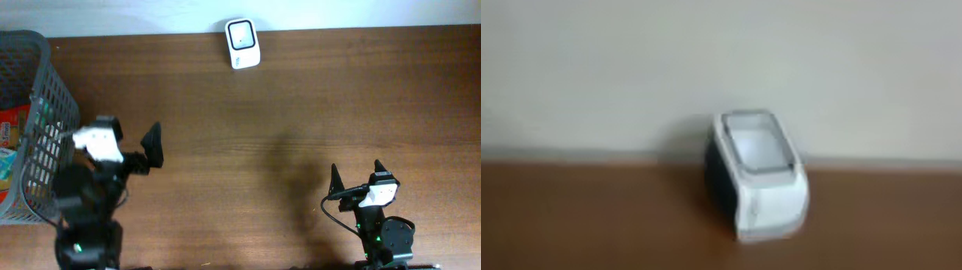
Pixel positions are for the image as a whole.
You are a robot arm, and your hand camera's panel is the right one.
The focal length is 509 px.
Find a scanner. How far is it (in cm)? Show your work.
Position in the image: (753, 173)
Edge pixels: (733, 111), (775, 238)
Span in pixels = sqrt((775 - 733)**2 + (238 - 111)**2) = 134 px
True span ~ 15.3 cm
Distance = focal length * true span / span in pixels = 509 * 15.3 / 134 = 58.1 cm
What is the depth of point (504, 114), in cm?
58.0
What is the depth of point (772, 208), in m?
0.547
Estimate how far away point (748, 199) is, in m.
0.531
